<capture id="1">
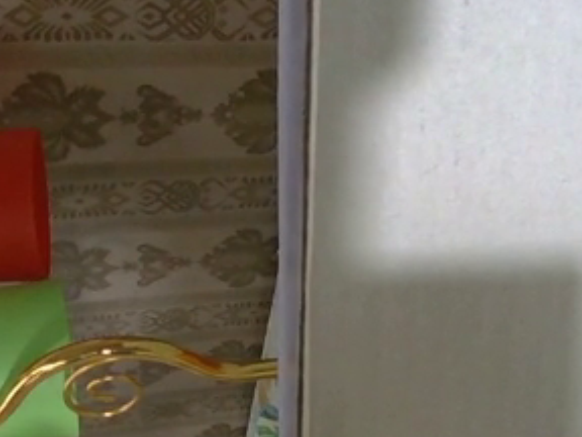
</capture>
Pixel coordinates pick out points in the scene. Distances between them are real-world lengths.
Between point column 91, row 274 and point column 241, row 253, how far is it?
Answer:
114 mm.
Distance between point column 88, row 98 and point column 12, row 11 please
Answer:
69 mm.
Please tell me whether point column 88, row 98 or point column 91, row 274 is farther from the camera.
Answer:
Point column 91, row 274.
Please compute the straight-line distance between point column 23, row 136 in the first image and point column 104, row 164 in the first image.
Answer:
111 mm.
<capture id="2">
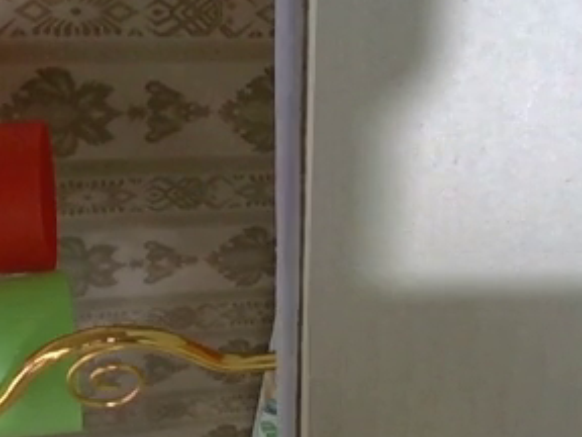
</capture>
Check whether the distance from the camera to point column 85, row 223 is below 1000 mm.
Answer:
Yep.
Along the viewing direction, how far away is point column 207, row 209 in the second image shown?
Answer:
571 mm.
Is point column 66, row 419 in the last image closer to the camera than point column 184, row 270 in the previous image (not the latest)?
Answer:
Yep.
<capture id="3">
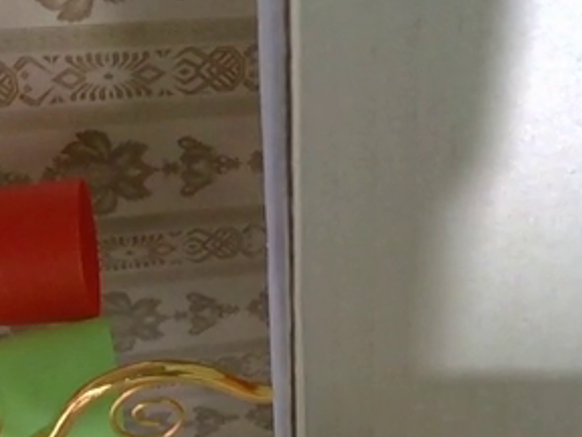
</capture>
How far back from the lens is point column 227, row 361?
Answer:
659 mm.
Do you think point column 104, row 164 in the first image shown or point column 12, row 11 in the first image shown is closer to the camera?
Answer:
Point column 12, row 11 in the first image shown.
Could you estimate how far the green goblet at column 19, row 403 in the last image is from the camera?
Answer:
373 mm.
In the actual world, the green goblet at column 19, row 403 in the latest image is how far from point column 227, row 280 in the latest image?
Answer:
245 mm.
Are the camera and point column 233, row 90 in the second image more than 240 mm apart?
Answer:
Yep.
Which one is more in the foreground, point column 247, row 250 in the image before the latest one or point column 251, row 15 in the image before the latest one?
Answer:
Point column 251, row 15 in the image before the latest one.
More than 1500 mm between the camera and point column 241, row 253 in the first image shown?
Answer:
Nope.
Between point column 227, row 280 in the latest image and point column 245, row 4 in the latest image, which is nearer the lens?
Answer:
Point column 245, row 4 in the latest image.
